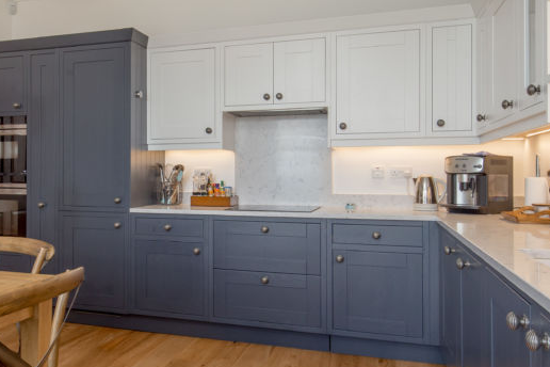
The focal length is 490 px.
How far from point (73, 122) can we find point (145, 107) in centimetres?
57

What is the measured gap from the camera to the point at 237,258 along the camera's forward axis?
339 centimetres

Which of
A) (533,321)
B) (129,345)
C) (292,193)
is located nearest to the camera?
(533,321)

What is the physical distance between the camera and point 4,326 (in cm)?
146

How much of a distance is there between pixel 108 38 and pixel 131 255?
5.37ft

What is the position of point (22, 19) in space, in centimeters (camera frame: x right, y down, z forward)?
(-247, -160, 453)

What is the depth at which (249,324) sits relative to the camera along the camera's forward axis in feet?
11.0

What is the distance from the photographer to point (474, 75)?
335 centimetres

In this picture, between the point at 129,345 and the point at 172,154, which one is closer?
the point at 129,345

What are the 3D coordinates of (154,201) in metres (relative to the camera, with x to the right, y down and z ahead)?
(-1.00, 0.14, 3.93)

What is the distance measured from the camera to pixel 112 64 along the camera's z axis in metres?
3.60

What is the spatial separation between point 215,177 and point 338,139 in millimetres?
1088

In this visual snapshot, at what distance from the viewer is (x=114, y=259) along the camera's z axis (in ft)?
11.7

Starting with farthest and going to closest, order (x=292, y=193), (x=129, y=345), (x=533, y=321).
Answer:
(x=292, y=193) > (x=129, y=345) > (x=533, y=321)

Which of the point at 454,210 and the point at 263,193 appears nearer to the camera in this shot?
the point at 454,210

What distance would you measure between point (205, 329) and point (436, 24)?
2.61 meters

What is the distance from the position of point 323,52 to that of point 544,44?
1.65m

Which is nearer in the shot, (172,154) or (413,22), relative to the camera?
(413,22)

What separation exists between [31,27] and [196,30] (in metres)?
1.76

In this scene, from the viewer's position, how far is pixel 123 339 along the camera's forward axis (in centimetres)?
338

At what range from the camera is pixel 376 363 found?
3167 millimetres

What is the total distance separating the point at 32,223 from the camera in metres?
3.72

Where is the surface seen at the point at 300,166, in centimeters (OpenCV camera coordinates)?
(17, -13, 391)
